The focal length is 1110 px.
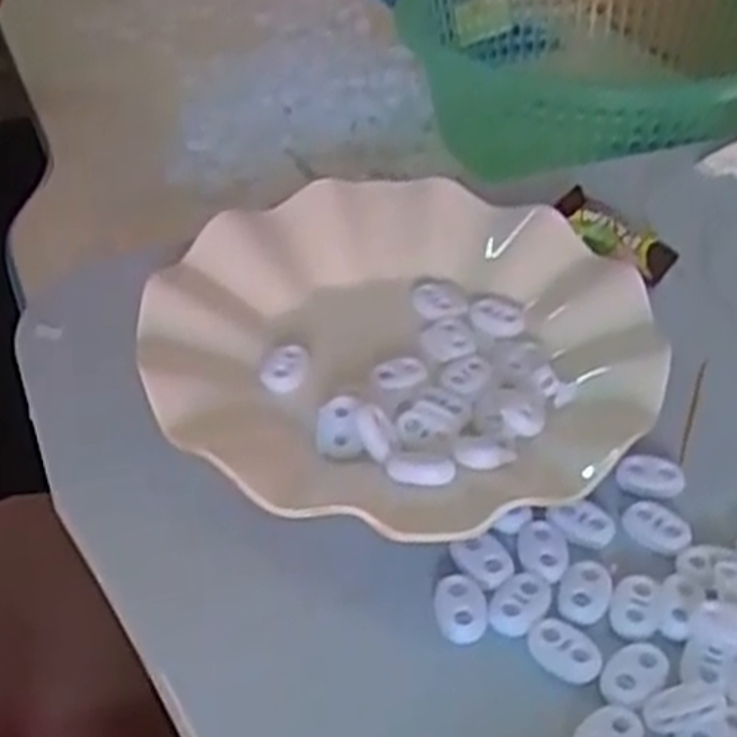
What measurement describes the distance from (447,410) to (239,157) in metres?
0.36

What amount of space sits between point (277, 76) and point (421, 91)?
0.10 m

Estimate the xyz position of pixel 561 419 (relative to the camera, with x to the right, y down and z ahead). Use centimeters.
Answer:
(6.4, 1.7, 36.7)

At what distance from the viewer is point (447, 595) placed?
0.32 m

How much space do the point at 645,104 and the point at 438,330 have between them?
204 mm

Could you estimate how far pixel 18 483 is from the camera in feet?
2.83

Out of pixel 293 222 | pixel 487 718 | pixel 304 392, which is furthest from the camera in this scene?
pixel 293 222

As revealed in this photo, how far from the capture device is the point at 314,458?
1.177 ft

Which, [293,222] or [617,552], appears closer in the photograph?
[617,552]

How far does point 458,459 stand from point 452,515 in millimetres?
24

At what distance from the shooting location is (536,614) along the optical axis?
0.32 meters

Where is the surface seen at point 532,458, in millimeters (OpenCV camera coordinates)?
(52, 29, 352)

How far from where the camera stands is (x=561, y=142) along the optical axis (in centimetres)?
55.7

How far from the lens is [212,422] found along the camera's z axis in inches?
14.34

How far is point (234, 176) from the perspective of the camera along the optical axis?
2.121 feet

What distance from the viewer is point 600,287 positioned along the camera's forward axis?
410mm

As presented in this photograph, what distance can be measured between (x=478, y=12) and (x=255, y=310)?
0.35 meters

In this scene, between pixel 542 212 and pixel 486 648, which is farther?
pixel 542 212

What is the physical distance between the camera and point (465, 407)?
375 millimetres

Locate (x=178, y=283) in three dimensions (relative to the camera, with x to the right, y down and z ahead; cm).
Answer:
(-7.0, -3.1, 40.7)

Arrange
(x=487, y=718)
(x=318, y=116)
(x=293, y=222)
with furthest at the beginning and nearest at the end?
1. (x=318, y=116)
2. (x=293, y=222)
3. (x=487, y=718)

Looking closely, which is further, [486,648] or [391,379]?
[391,379]

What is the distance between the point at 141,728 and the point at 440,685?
758 mm
